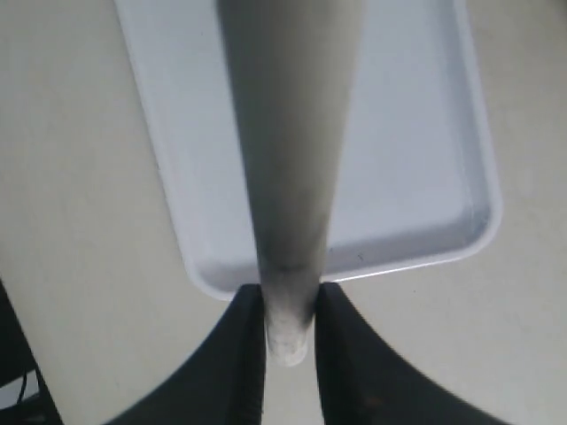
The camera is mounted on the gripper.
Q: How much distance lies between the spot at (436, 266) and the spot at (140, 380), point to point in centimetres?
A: Just about 20.9 cm.
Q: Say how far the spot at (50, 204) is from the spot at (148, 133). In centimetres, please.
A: ~8.1 cm
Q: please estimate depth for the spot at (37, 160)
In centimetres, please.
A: About 28.1 cm from the camera.
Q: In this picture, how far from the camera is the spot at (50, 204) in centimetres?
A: It's 28.4 cm away.
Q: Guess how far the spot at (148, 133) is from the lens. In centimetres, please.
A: Approximately 27.2 cm.
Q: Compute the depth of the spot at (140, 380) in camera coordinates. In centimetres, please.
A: 29.8 cm, roughly.
